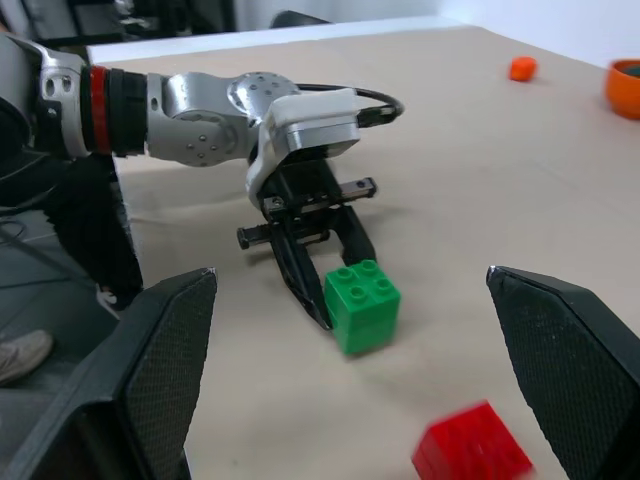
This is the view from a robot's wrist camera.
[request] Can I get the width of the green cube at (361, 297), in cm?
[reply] 3.9
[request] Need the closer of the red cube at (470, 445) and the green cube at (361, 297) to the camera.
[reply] red cube
